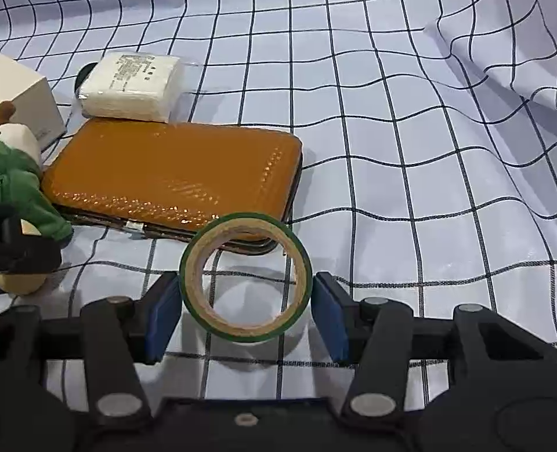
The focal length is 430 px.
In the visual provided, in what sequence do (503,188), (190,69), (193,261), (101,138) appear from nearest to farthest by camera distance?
(193,261), (503,188), (101,138), (190,69)

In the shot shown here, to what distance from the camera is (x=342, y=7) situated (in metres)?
0.35

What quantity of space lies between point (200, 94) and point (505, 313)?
0.25m

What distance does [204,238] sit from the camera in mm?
142

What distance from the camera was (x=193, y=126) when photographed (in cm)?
25.1

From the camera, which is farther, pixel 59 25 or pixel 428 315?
pixel 59 25

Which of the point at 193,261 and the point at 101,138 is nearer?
the point at 193,261

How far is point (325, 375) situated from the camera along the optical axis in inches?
6.90

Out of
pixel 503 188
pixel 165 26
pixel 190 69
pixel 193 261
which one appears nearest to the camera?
pixel 193 261

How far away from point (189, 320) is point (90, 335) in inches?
4.67

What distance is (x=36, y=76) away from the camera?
25.1 cm

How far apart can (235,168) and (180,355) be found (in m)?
0.10

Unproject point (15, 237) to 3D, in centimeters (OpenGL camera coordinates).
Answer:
(-8.5, -0.6, -12.2)

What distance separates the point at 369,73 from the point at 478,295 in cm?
18.4

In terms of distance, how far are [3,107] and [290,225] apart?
18.6cm

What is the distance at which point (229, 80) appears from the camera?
0.31 metres

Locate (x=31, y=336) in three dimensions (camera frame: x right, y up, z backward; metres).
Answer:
(-0.048, -0.023, -0.073)

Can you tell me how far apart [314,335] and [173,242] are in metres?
0.08

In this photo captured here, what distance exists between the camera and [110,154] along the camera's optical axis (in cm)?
24.1

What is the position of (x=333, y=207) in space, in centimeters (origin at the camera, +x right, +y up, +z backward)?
(2.8, 0.9, -22.1)

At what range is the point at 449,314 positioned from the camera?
186 millimetres

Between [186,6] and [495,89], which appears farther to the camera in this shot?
[186,6]

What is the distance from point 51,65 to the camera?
0.35 meters
